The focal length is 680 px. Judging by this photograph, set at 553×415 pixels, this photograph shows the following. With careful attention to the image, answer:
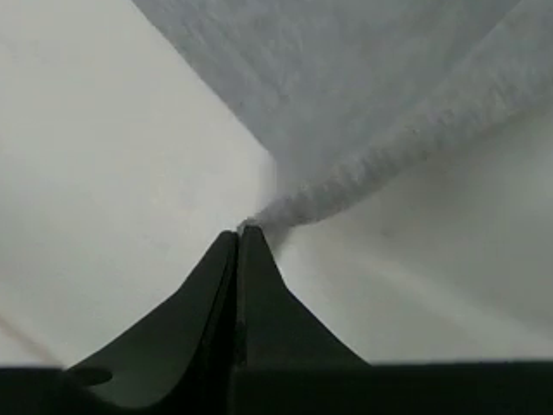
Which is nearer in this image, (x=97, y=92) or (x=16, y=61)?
(x=97, y=92)

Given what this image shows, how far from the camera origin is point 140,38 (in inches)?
11.48

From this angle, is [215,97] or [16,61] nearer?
[215,97]

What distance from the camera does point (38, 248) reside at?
33.5 centimetres

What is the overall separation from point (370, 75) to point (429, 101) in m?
0.02

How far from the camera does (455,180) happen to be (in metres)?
0.21

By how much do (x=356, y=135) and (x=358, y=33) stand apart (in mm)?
33

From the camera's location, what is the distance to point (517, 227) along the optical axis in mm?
203

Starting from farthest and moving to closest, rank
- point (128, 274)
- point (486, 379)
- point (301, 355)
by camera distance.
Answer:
point (128, 274) → point (301, 355) → point (486, 379)

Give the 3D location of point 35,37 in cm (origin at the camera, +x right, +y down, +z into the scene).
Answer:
(-12.2, -8.6, 33.5)

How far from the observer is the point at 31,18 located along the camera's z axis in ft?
1.10

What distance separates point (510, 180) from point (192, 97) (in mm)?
132

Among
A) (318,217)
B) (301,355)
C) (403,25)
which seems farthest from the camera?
(318,217)

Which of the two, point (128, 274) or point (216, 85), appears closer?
point (216, 85)

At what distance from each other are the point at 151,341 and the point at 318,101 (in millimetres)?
153

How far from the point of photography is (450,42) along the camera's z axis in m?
0.20

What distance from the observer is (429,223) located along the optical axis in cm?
21.8

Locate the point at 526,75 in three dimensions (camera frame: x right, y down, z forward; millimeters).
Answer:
(68, -36, 185)

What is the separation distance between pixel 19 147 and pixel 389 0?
215 mm

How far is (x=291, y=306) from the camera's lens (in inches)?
4.01

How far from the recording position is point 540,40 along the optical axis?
0.601 ft

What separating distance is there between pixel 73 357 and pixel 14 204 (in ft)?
0.28

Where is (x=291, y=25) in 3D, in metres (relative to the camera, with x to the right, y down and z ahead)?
(0.005, -0.064, 0.233)
